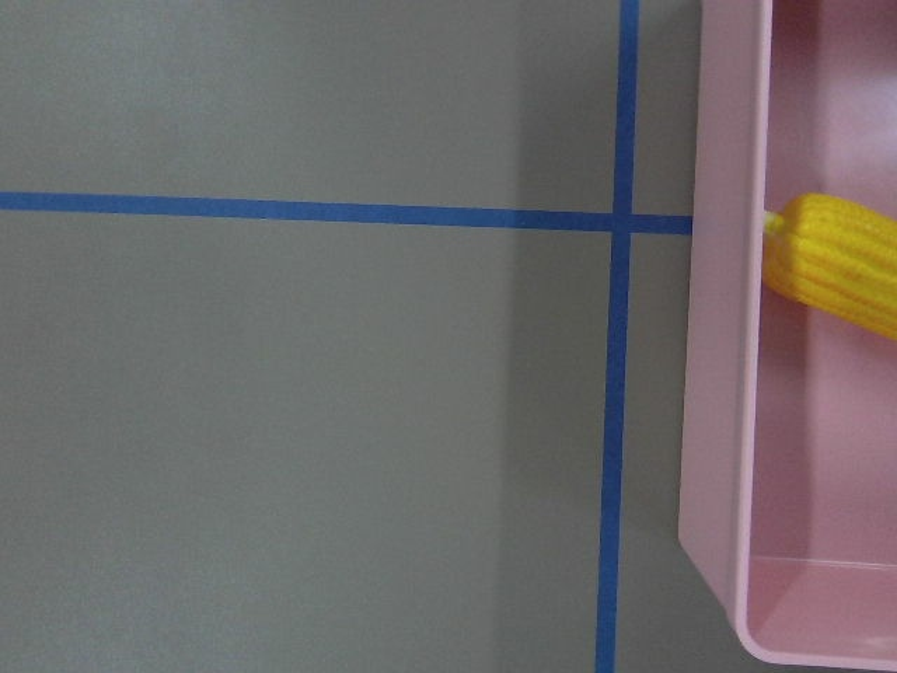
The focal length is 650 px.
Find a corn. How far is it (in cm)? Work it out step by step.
Location: (830, 248)
Endpoints: (819, 307), (859, 205)
Size in pixels = √((859 − 819)² + (307 − 205)²) = 110 px
Real size ≈ 5.0 cm
Distance = focal length × real size ÷ size in pixels = 650 × 5.0 ÷ 110 = 29.5 cm
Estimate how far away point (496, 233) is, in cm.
34.3
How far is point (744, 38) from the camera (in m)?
0.261
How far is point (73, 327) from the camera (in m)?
0.351
